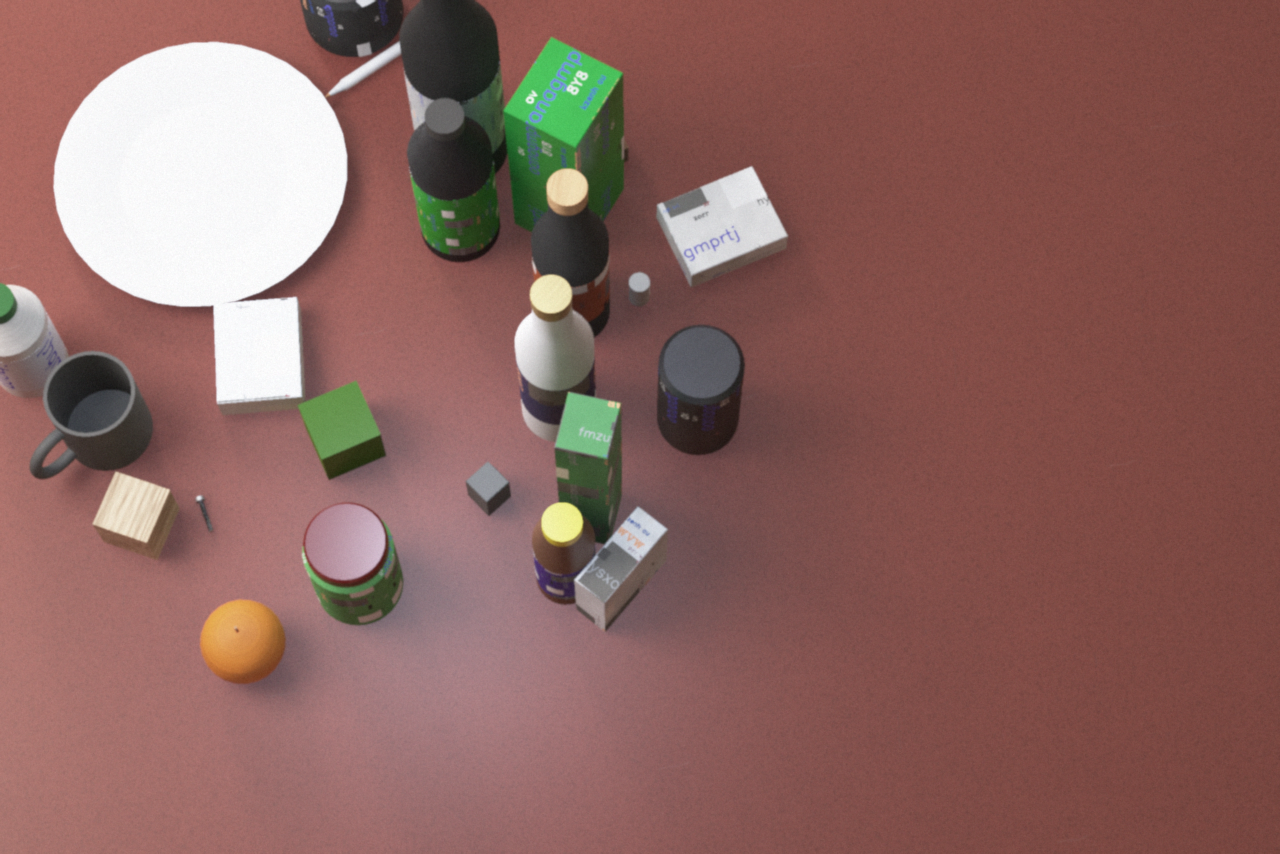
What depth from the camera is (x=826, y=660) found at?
6.479ft

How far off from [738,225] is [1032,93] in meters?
0.287

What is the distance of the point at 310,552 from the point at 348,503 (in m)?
0.047

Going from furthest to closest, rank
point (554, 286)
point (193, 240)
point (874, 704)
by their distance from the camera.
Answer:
point (193, 240), point (874, 704), point (554, 286)

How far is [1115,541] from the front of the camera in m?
2.010

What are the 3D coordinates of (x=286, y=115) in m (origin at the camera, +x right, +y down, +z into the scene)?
(-0.297, -0.261, 2.126)

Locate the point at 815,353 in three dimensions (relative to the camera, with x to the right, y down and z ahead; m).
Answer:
(0.143, -0.060, 2.064)

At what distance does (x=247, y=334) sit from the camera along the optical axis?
2038 mm

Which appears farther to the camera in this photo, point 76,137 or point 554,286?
point 76,137

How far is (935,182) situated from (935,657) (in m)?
0.410

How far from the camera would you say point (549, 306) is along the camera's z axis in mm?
1827

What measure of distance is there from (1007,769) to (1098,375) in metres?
0.337

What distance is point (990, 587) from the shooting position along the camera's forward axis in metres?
1.996

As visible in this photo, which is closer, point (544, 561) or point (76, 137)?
point (544, 561)

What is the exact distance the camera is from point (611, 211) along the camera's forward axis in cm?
210.8

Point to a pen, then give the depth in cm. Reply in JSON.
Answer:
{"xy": [366, 69], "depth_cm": 214.2}

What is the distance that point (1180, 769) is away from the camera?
1946 mm

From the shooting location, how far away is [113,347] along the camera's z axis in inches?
81.25
